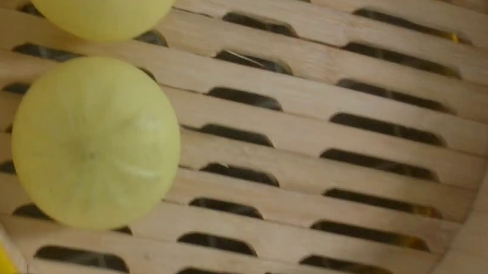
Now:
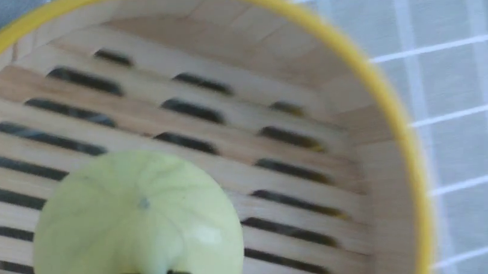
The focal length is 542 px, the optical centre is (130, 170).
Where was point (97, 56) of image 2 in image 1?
out of view
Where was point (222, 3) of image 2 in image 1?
out of view
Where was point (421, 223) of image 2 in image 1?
out of view
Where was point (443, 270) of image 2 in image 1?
out of view
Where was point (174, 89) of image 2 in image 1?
out of view
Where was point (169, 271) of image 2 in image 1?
moved
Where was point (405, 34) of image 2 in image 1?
out of view
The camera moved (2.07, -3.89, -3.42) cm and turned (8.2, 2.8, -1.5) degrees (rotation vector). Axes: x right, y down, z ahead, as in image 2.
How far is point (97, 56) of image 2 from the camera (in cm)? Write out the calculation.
Match in image 1: out of view, so can't triangulate
Estimated depth ≈ 24.3 cm
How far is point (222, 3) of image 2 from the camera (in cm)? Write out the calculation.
Match in image 1: out of view, so can't triangulate
Estimated depth ≈ 22.7 cm
